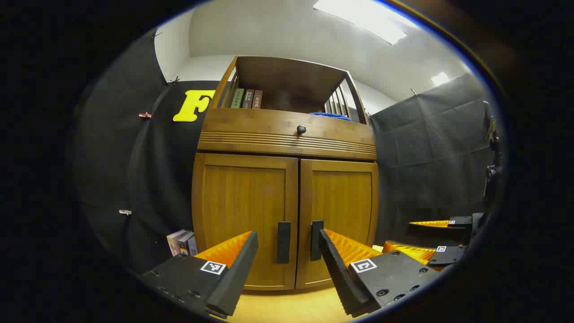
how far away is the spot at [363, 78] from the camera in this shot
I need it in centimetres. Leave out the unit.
165.2
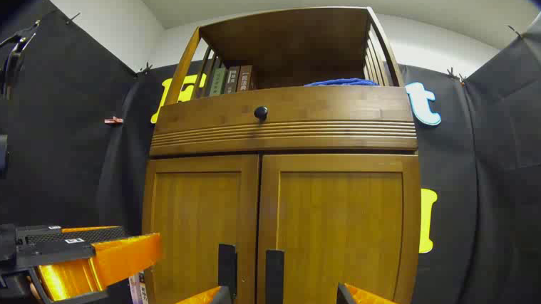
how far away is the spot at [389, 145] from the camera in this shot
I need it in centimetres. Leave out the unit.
34.5
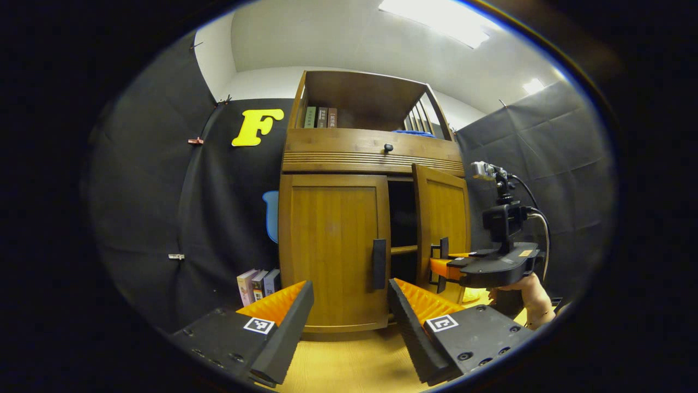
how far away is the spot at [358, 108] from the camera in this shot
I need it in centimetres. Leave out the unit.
87.2
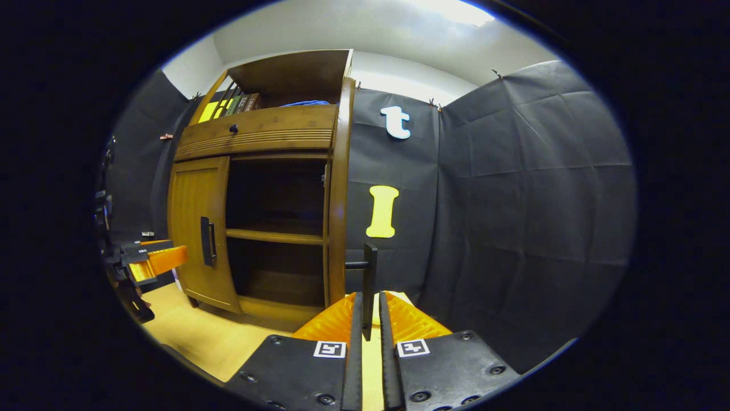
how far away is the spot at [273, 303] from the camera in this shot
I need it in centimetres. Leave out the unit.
47.7
